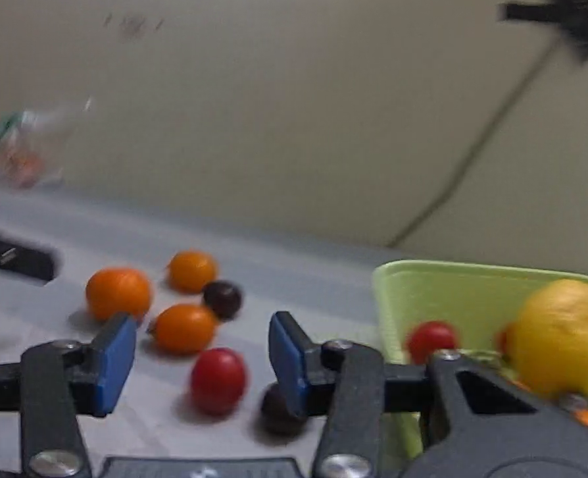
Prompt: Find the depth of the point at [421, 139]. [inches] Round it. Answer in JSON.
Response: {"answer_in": 19}

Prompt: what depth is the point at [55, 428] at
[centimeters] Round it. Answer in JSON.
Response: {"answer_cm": 6}

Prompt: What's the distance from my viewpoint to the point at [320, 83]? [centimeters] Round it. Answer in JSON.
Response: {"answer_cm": 49}

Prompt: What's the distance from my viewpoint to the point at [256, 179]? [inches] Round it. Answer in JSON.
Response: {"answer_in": 21}

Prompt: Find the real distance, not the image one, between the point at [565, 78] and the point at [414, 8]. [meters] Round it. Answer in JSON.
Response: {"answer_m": 0.17}

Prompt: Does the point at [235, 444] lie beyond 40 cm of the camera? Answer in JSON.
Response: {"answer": false}

